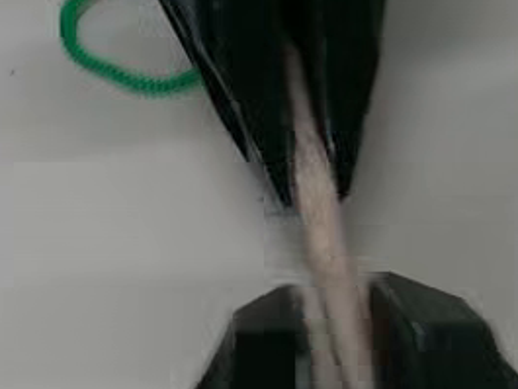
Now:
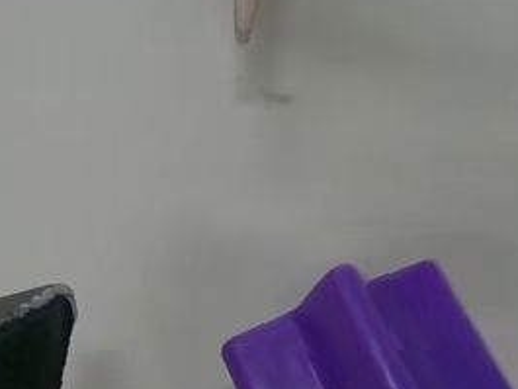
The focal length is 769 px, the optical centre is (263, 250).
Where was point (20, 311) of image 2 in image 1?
on the gripper
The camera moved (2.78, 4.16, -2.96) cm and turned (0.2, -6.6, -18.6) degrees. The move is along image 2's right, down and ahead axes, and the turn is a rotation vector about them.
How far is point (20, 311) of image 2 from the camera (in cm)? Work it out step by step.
Match in image 1: it moves with the camera, so can't triangulate
Estimated depth ≈ 8.5 cm
